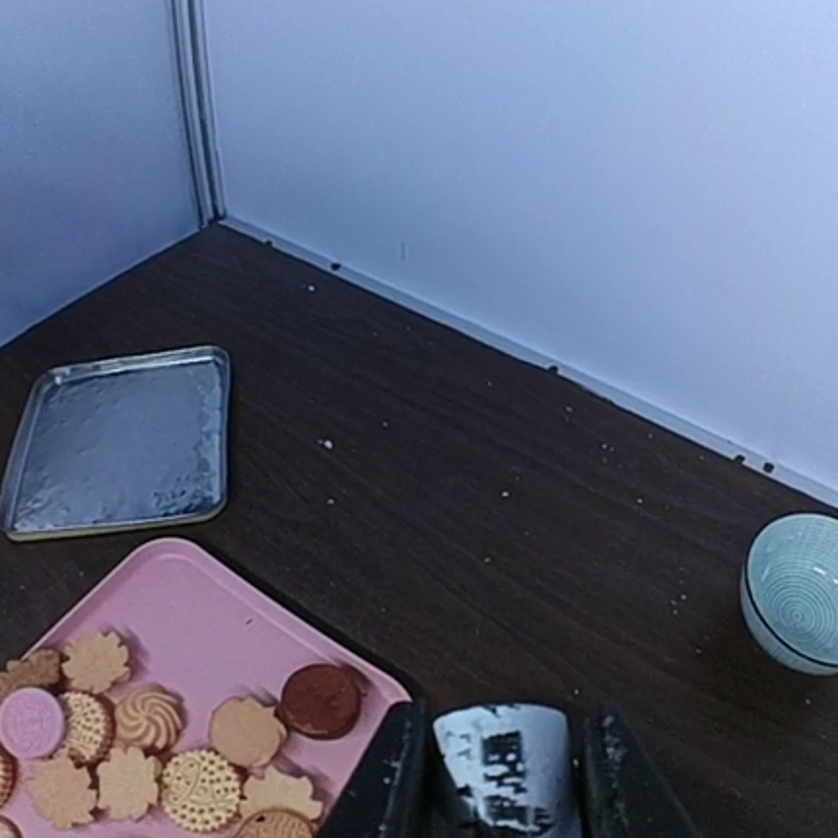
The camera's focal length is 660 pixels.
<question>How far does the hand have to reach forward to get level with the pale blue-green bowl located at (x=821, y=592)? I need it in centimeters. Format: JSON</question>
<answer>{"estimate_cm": 23.3}</answer>
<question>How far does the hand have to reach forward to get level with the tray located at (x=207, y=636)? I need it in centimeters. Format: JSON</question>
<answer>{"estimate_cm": 19.6}</answer>
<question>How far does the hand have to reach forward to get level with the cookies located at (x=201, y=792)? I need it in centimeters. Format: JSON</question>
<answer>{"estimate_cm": 10.0}</answer>
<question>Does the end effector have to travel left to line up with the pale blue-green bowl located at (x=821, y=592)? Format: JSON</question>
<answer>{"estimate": false}</answer>
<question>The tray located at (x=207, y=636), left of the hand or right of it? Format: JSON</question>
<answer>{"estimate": "left"}</answer>
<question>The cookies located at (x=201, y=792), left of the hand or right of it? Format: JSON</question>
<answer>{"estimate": "left"}</answer>
